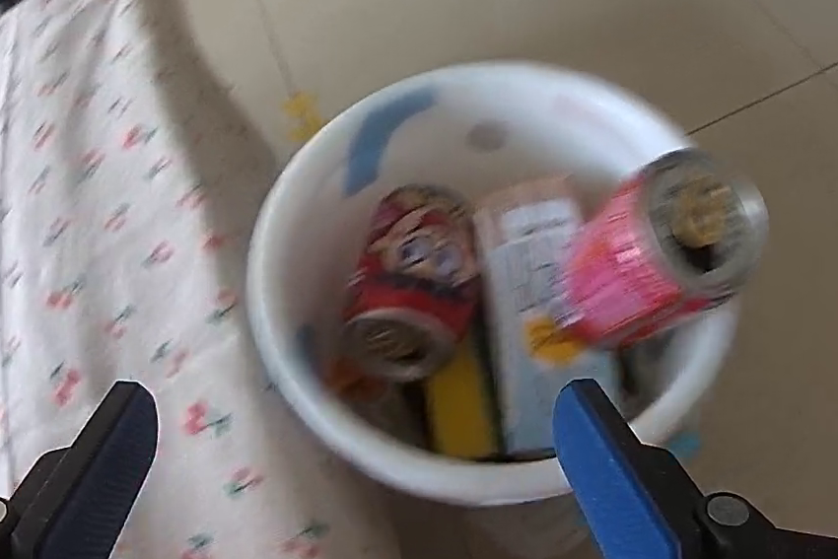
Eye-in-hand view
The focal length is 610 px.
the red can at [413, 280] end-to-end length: 0.09 m
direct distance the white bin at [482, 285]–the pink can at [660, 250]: 0.11 m
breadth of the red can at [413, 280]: 0.05 m
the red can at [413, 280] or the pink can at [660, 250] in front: The pink can
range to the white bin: 0.26 m
